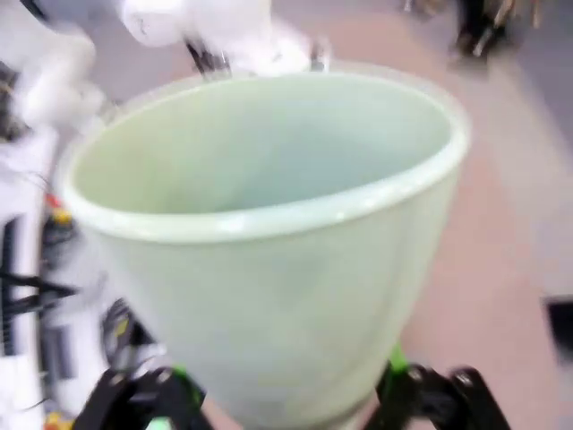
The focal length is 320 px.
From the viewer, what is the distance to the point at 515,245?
1.370ft

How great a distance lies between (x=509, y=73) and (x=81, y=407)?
237.4 centimetres

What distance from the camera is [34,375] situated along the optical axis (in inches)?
24.26

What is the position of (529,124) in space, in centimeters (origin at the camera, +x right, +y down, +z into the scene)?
(122.3, -51.8, 127.3)

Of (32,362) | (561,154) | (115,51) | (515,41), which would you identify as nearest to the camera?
(32,362)

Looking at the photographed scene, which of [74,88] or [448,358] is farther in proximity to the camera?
[74,88]

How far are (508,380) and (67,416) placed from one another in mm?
983

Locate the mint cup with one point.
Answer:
[269,269]

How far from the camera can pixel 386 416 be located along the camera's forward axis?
0.07 m

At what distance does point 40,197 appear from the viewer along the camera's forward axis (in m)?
0.78

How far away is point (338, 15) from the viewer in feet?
2.16

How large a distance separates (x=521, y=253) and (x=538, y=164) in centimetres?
118.8

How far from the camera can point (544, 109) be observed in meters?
1.33

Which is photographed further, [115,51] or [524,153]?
[115,51]

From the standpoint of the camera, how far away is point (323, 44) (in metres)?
0.62

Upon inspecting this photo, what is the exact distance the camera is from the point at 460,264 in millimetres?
431

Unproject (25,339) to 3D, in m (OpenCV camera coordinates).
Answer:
(-0.720, 0.309, 0.649)

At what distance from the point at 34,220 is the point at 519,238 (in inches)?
45.60
